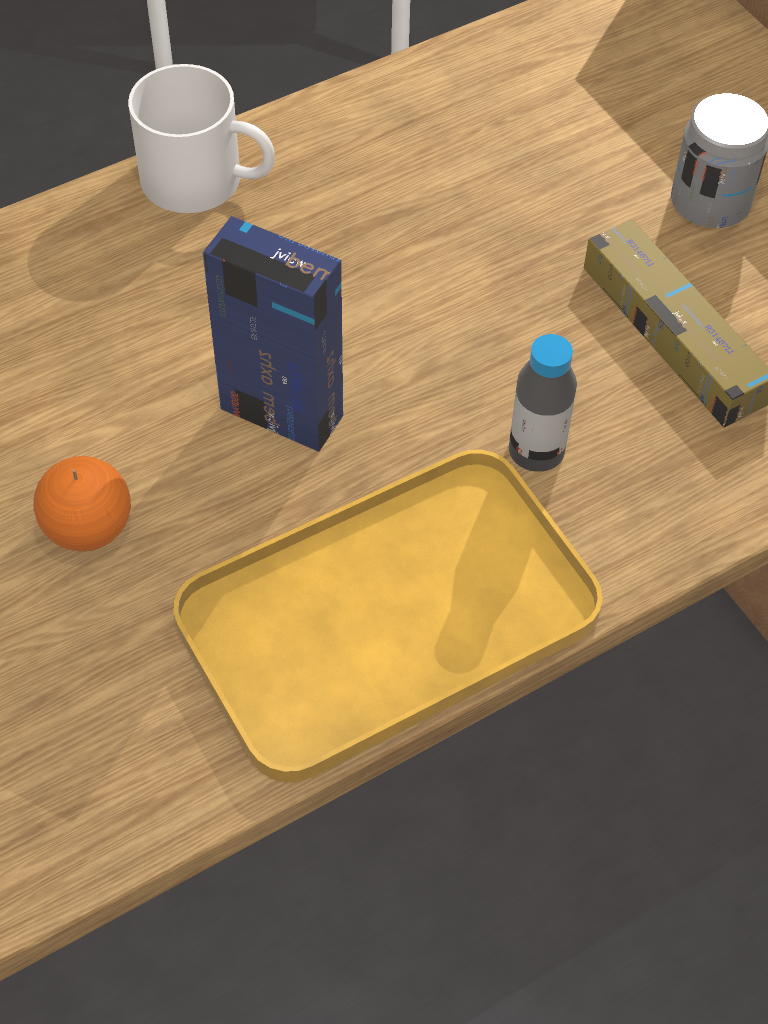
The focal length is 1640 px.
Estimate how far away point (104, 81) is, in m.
2.643
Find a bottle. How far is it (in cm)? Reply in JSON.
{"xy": [543, 405], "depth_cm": 119.9}
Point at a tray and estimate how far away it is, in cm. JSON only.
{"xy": [384, 613], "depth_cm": 119.3}
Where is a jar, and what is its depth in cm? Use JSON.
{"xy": [720, 160], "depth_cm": 134.5}
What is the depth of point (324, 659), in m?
1.171
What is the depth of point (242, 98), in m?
2.625
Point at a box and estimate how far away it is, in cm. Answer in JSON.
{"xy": [678, 322], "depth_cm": 130.5}
